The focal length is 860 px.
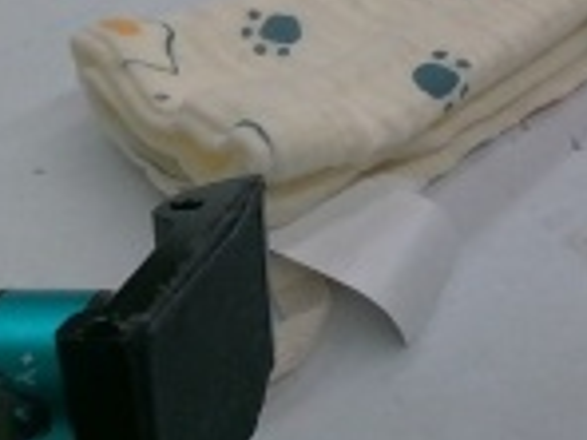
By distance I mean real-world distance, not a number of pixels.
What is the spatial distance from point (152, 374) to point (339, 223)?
110 millimetres

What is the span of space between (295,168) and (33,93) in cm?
8.9

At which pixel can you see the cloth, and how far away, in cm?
(485, 17), 20.4 cm

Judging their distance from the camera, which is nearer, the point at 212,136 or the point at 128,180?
the point at 212,136

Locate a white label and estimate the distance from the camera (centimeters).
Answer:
(378,267), 17.7 centimeters

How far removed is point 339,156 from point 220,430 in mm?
95

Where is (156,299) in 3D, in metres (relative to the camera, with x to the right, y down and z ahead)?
(-0.011, 0.007, 0.078)

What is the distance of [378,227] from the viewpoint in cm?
18.1

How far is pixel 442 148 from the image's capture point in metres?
0.203

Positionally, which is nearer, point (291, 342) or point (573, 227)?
point (291, 342)

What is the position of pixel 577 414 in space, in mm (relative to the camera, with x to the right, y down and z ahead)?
(58, 40, 169)

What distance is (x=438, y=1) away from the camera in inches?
8.31

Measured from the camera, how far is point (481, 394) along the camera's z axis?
0.567 ft

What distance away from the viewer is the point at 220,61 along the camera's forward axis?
0.205 metres

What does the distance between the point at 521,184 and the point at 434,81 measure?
3.6 cm

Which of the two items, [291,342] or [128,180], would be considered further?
[128,180]

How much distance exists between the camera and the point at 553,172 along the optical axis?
0.682ft

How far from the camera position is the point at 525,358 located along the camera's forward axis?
6.98 inches

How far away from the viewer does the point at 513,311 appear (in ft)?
0.605
